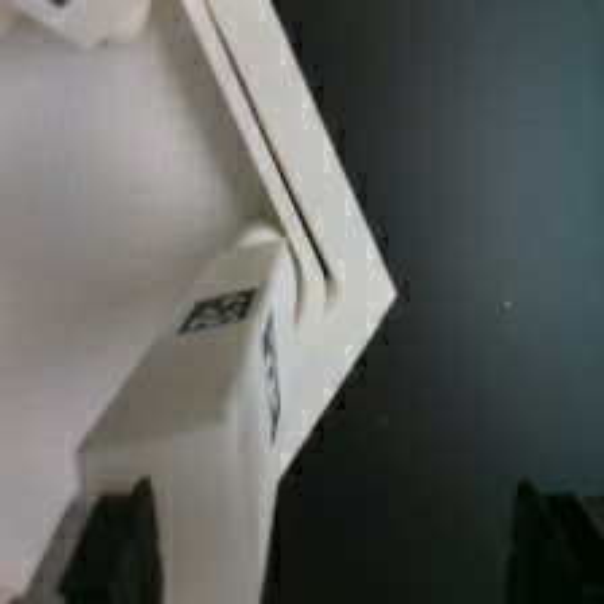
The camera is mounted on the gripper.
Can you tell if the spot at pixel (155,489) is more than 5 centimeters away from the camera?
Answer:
Yep
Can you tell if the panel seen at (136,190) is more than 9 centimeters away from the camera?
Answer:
Yep
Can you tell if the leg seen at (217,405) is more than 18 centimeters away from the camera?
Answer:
Nope
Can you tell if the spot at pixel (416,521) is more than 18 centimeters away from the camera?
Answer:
Yep
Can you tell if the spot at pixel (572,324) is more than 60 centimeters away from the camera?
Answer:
Nope
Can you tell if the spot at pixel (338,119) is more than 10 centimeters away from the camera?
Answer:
Yep
